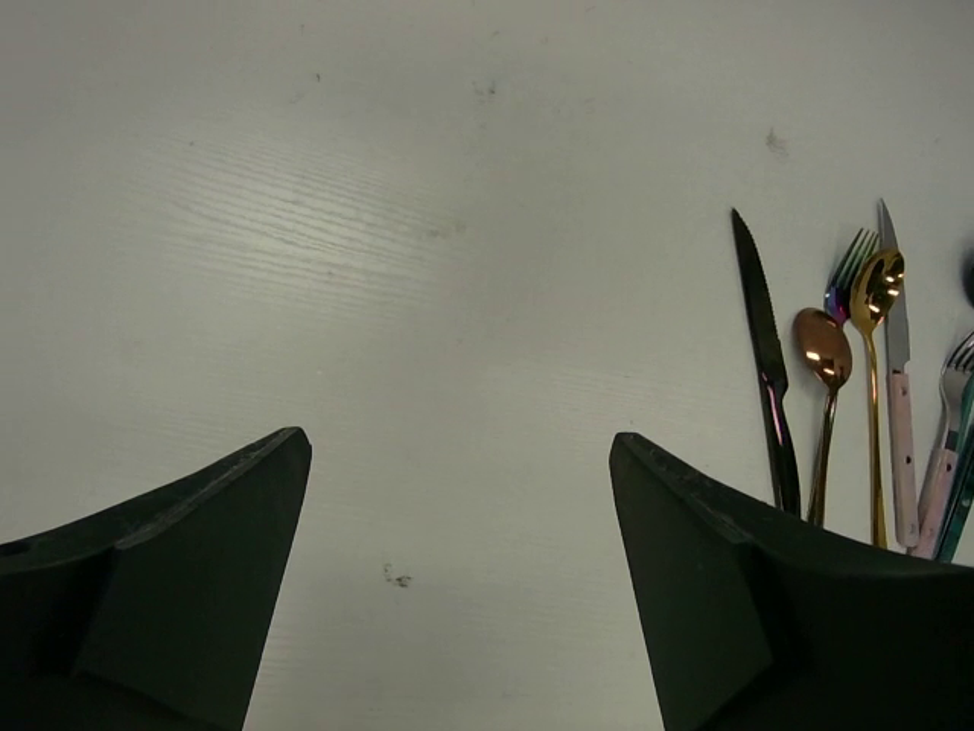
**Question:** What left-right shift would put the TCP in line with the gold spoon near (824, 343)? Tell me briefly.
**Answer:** 22.1 centimeters right or so.

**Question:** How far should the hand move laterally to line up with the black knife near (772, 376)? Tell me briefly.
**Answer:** Close to 18.7 centimeters right.

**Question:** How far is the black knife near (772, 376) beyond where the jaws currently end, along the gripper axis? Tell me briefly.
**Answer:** Roughly 15.3 centimeters ahead of the tips.

